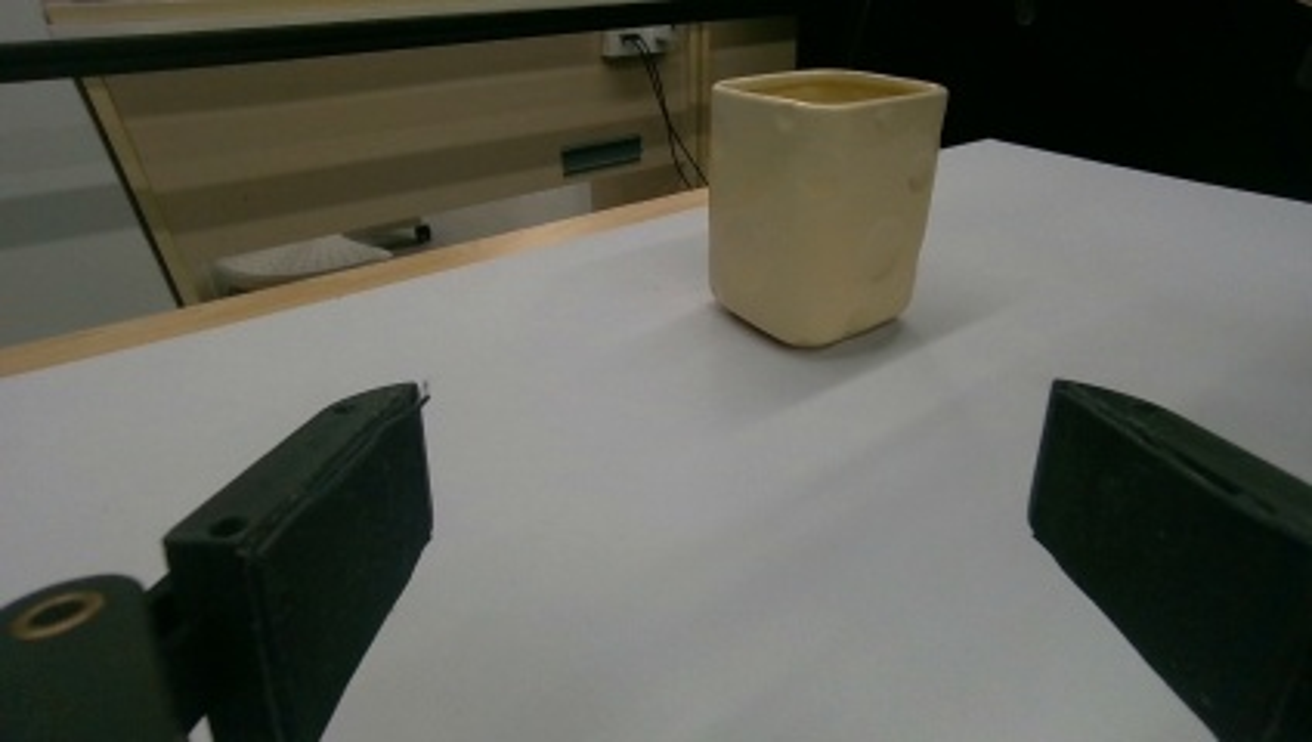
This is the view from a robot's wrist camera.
The real-world width of the cream ceramic cup at pixel column 821, row 131 is close to 9.7 centimetres.
